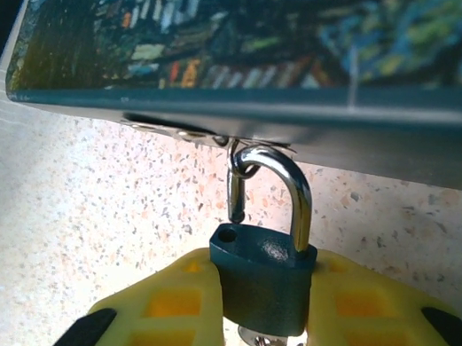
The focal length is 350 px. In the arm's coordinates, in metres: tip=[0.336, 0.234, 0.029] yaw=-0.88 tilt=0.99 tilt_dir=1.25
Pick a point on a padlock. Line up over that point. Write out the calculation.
Padlock: at (264, 256)
Going straight down, the gripper lands at: (310, 270)
Gap right in the picture ≈ 0.010 m (measured in the arm's xy plane; from this camera angle, the point appears left of the landing spot)
Gap up in the picture ≈ 0.004 m
Picture right, in the arm's axes = (cos(yaw), sin(yaw)) = (cos(-0.88), sin(-0.88)) = (0.637, -0.771)
Picture up, in the arm's axes = (-sin(yaw), cos(yaw)) = (0.771, 0.637)
Move = gap right · picture right + gap up · picture up = 0.010 · (0.637, -0.771) + 0.004 · (0.771, 0.637) = (0.009, -0.005) m
New position = tip + move = (0.336, 0.234) + (0.009, -0.005) = (0.345, 0.229) m
Length of the move = √(0.009² + (-0.005)²) = 0.010 m
Lined up to begin with (within 0.02 m)? 0.010 < 0.02, so yes
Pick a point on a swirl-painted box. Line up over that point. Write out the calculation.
Swirl-painted box: at (314, 6)
Going straight down, the gripper lands at: (310, 270)
Gap right in the picture ≈ 0.046 m
Gap up in the picture ≈ 0.029 m
Picture right, in the arm's axes = (cos(yaw), sin(yaw)) = (cos(-0.88), sin(-0.88)) = (0.637, -0.771)
Picture up, in the arm's axes = (-sin(yaw), cos(yaw)) = (0.771, 0.637)
Move = gap right · picture right + gap up · picture up = 0.046 · (0.637, -0.771) + 0.029 · (0.771, 0.637) = (0.052, -0.017) m
New position = tip + move = (0.336, 0.234) + (0.052, -0.017) = (0.388, 0.217) m
Length of the move = √(0.052² + (-0.017)²) = 0.055 m
Lined up to begin with (within 0.02 m)? 0.055 ≥ 0.02, so no
